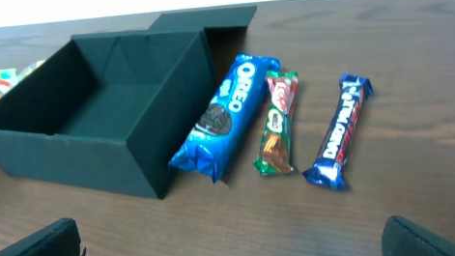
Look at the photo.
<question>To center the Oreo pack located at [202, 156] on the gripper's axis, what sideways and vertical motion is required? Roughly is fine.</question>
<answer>left: 2 centimetres / down: 7 centimetres</answer>
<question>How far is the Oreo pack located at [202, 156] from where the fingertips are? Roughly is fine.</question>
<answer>around 18 centimetres</answer>
